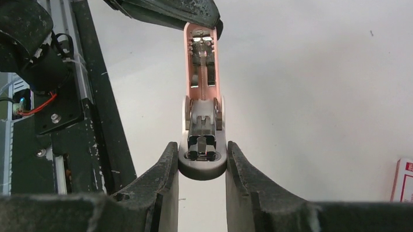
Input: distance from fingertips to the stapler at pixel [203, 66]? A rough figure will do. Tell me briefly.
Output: Close to 54 millimetres.
